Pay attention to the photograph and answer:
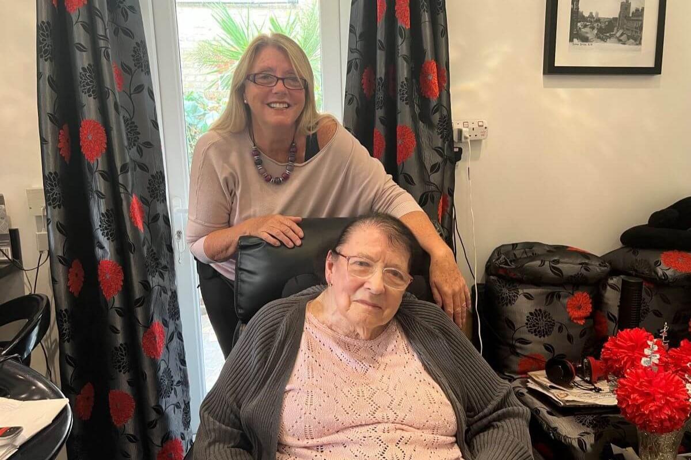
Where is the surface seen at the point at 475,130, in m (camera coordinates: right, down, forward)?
(0.54, -0.41, 1.98)

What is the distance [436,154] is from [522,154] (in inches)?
18.7

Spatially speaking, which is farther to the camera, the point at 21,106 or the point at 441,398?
the point at 21,106

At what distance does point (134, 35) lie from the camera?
1655 millimetres

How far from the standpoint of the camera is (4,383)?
1059 millimetres

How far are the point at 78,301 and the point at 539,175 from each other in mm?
1911

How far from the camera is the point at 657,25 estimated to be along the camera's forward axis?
201 cm

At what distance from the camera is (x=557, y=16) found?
1.94 meters

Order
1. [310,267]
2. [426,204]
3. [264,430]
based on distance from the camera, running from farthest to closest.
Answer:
1. [426,204]
2. [310,267]
3. [264,430]

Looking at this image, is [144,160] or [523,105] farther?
[523,105]

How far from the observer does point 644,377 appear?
1.13m

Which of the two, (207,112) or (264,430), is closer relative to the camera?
(264,430)

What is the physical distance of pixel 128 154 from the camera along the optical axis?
1635mm

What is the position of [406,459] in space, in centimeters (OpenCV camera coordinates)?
(13, 51, 105)

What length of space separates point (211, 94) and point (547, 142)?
4.72ft

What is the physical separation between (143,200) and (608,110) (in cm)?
196

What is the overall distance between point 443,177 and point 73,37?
4.49ft

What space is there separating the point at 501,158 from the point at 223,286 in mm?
1280

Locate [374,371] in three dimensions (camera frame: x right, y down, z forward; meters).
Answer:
(0.07, 0.34, 1.14)

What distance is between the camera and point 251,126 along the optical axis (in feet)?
5.12

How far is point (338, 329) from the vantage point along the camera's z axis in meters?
1.16

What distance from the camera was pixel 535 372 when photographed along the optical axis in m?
1.80

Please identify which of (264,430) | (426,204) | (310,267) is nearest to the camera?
(264,430)
